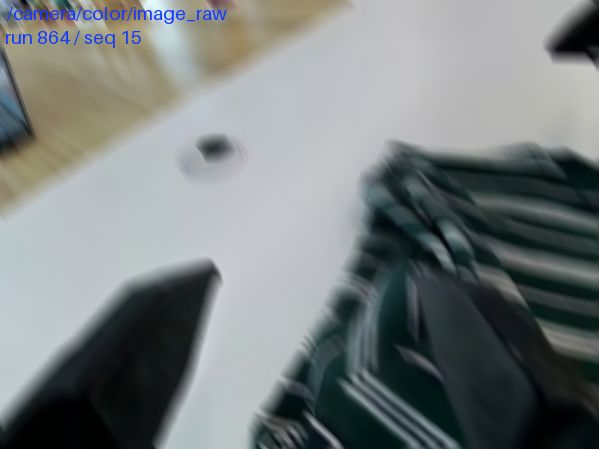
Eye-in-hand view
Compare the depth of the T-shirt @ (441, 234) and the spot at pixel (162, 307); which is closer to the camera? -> the spot at pixel (162, 307)
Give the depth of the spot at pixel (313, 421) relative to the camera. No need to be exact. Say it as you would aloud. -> eleven centimetres
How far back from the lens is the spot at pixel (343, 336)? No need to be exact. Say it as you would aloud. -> thirteen centimetres
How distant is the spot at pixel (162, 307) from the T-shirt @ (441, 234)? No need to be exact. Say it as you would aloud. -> thirteen centimetres
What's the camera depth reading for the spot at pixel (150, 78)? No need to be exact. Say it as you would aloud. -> forty-three centimetres
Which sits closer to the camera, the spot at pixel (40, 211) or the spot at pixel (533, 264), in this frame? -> the spot at pixel (533, 264)
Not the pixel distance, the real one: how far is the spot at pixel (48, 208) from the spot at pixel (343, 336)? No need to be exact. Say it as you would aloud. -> twenty-nine centimetres
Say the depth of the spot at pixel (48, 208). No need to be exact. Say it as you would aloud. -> twenty-six centimetres
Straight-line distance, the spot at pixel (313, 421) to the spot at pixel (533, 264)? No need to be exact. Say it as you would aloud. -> fourteen centimetres
